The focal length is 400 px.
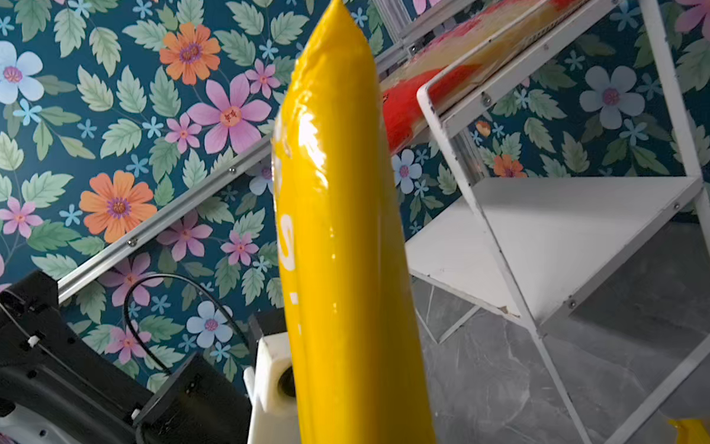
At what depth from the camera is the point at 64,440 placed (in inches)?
12.27

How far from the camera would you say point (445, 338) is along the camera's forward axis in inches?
24.95

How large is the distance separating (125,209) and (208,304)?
8.75 inches

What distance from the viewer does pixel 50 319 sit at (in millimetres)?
307

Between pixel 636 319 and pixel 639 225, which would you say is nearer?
pixel 639 225

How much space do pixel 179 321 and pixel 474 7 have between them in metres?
0.736

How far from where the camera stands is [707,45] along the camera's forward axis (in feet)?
1.550

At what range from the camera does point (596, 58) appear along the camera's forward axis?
0.581 m

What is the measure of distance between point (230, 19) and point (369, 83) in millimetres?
785

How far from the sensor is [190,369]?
0.261 metres

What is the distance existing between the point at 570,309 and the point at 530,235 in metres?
0.119

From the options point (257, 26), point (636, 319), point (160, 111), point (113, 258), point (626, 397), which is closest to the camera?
point (626, 397)

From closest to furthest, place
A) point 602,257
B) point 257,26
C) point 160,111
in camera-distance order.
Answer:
point 602,257 < point 160,111 < point 257,26

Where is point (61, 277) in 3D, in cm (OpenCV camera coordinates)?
(-51.2, 9.1, 66.4)

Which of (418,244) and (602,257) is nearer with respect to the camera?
(602,257)

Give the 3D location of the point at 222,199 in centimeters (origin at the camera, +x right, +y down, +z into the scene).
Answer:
(-25.5, -4.0, 76.3)

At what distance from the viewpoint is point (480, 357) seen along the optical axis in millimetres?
561

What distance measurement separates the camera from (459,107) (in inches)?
11.16

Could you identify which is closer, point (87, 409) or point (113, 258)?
point (87, 409)

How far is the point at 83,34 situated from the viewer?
26.27 inches

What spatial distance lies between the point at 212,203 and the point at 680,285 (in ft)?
2.360

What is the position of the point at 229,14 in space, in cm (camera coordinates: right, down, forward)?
(-23.2, -35.5, 75.1)

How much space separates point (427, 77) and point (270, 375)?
0.212 metres
